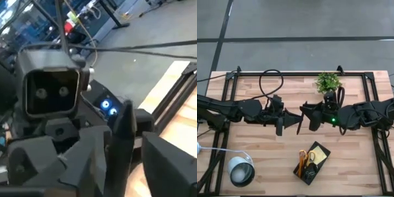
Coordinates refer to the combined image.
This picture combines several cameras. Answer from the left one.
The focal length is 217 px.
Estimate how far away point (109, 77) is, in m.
3.384
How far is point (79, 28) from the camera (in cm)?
420.4
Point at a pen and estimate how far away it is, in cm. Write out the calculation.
Location: (120, 143)
Opposite edges: (107, 161), (129, 165)
Apparent size = √((129 - 107)² + (165 - 161)²) = 22 px
Actual size ≈ 1.0 cm
Depth = focal length · actual size / apparent size = 217 · 1.0 / 22 = 9.9 cm
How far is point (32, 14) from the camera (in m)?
4.405
